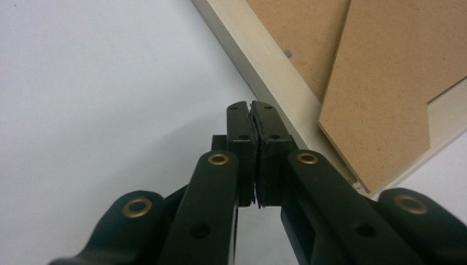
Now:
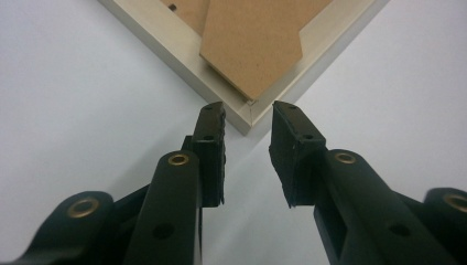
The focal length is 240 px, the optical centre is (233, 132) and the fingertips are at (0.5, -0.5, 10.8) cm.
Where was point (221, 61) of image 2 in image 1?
[341, 136]
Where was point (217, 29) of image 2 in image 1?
[340, 95]
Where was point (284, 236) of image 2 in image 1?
out of view
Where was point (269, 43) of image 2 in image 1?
[394, 124]
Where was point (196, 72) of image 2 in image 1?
[304, 135]
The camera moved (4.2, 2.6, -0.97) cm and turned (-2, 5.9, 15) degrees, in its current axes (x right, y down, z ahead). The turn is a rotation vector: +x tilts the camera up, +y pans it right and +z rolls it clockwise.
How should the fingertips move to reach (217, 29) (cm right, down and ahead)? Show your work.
Match in image 1: (340, 95)
Lens distortion: small
Without the rotation = (340, 95) rotated by (2, -5.9, -15) degrees = (299, 65)
Disparity in x = 299 - 217 = 82 px
Pixels from centre = 299 - 233 = 66 px
Depth = (focal length × move right - pixels from centre × move ahead) / disparity = (240 × 4.2 - 66 × (-0.97)) / 82 = (1008 - (-64.02)) / 82 = 1072.02 / 82 = 13.1 cm
Right of the camera = (x - centre x) × depth / focal length = (217 - 233) × 13.1 / 240 = -0.9 cm
Down from the camera = (y - centre y) × depth / focal length = (29 - 132) × 13.1 / 240 = -5.6 cm
From the fingertips = (right, down, depth) - fingertips = (-0.9, -5.6, 13.1) - (0.5, -0.5, 10.8) = (-1.4, -5.1, 2.3) cm
Is that point where the fingertips would close? no
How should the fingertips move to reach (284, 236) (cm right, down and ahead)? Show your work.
Match in image 1: out of view, so can't triangulate
Estimated depth ≈ 13.6 cm
Right of the camera = (x - centre x) × depth / focal length = (284 - 233) × 13.6 / 240 = 2.9 cm
Down from the camera = (y - centre y) × depth / focal length = (236 - 132) × 13.6 / 240 = 5.9 cm
From the fingertips = (right, down, depth) - fingertips = (2.9, 5.9, 13.6) - (0.5, -0.5, 10.8) = (2.4, 6.4, 2.8) cm
Is that point where the fingertips would close? no
